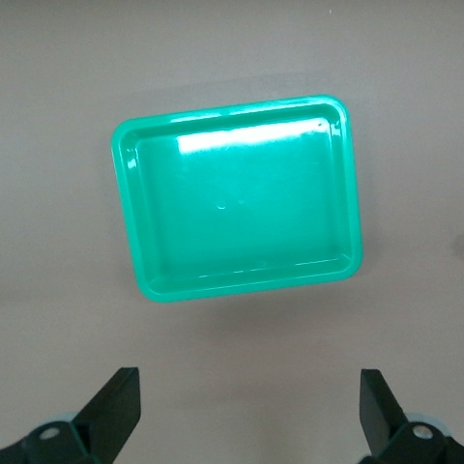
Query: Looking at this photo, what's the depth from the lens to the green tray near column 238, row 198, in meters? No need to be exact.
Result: The green tray near column 238, row 198 sits about 0.56 m away.
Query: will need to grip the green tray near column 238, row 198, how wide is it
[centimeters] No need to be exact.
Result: It's about 33 cm across.
